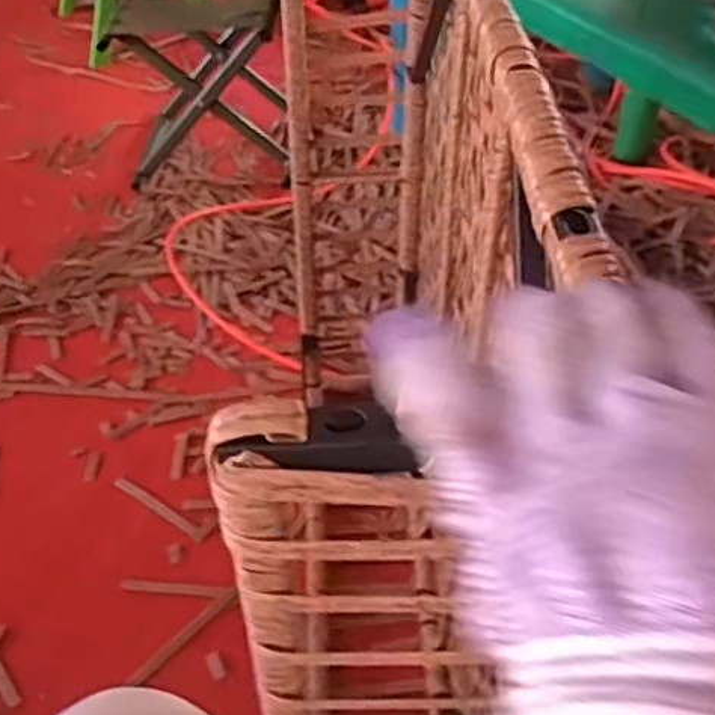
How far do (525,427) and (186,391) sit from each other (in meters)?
0.961

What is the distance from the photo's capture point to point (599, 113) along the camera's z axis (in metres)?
1.619

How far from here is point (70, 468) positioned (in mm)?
1051

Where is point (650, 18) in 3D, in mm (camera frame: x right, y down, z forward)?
(273, -315, 808)

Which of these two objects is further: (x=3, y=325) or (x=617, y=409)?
(x=3, y=325)

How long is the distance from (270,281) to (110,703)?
3.118ft

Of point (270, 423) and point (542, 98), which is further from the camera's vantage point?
point (542, 98)

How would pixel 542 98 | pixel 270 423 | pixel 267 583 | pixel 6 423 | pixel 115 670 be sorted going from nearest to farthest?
pixel 270 423, pixel 267 583, pixel 542 98, pixel 115 670, pixel 6 423

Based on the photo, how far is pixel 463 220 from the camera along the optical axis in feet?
2.098

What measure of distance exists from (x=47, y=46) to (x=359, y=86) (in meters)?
1.357

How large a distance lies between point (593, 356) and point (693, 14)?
0.699 meters

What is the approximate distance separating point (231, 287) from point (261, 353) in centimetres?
17.8

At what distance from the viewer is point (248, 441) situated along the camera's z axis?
0.236 metres

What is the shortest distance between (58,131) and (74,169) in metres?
0.241

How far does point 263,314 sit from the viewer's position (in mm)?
1253

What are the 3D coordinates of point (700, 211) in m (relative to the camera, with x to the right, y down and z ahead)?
(0.538, -0.228, 1.364)

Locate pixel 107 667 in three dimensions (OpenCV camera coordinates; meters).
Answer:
(-0.252, 0.312, 0.864)

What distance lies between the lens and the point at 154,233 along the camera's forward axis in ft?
4.652

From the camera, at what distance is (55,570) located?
0.954 m

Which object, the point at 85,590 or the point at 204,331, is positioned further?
the point at 204,331

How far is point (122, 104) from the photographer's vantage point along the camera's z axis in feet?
5.884

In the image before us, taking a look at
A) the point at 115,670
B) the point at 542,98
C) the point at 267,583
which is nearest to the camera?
the point at 267,583

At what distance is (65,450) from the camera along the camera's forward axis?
3.506 feet
